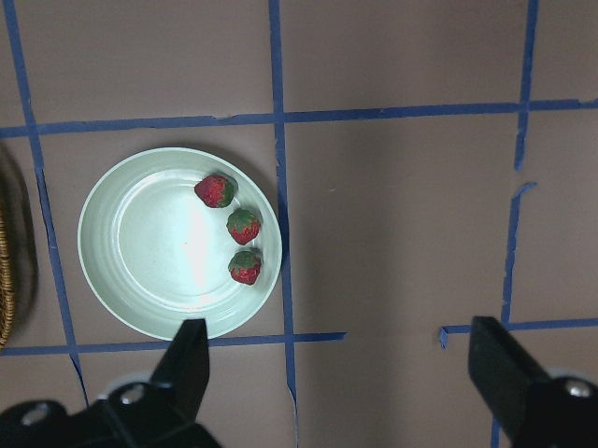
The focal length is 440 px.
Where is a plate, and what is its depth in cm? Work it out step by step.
Location: (150, 251)
Opposite edges: (78, 247), (280, 239)
Apparent size = sqrt((280 - 78)^2 + (247 - 239)^2) = 202 px
True size: about 19.7 cm
Depth = focal length * true size / apparent size = 440 * 19.7 / 202 = 42.9 cm
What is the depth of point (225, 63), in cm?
40.7
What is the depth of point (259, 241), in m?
0.44
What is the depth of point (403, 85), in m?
0.42
